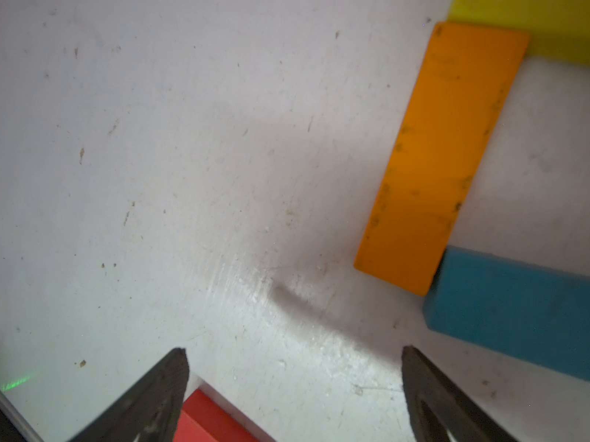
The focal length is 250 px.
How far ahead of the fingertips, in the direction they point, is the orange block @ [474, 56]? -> Approx. 36 millimetres.
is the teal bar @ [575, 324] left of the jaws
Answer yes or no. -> No.
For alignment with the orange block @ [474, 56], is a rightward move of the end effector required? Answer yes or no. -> Yes.
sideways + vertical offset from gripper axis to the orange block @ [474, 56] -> 58 millimetres right, then 97 millimetres up.
